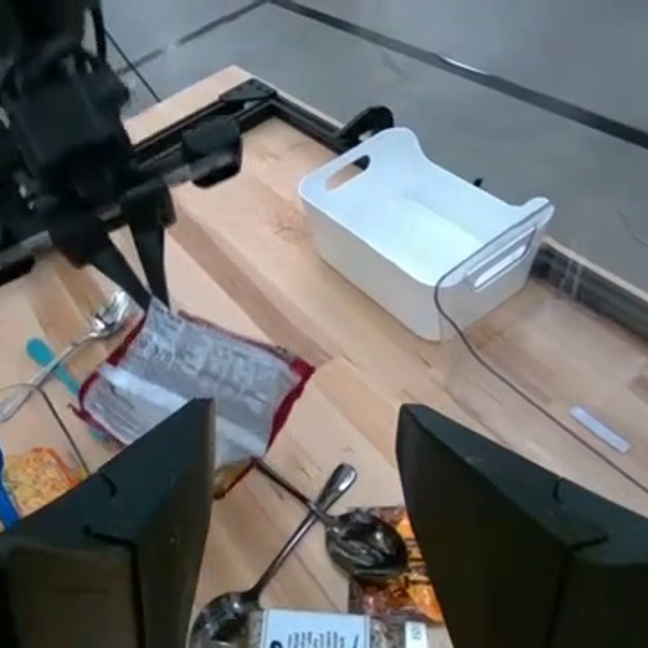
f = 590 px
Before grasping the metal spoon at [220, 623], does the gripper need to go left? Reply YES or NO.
YES
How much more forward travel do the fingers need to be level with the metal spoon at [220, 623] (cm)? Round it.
Estimated 19 cm.
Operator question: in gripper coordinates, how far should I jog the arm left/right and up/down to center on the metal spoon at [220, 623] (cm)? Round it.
Move the gripper 3 cm left and 26 cm down.
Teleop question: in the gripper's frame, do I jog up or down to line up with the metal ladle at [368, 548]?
To aim directly at the metal ladle at [368, 548], the end effector must shift, in its own frame, down.
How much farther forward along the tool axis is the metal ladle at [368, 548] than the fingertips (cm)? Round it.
Looks like 22 cm.
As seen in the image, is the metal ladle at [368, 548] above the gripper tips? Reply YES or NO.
NO.
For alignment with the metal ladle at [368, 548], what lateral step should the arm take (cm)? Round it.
Maybe 6 cm right.
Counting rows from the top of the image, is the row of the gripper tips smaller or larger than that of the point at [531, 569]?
The row number is smaller for the gripper tips.
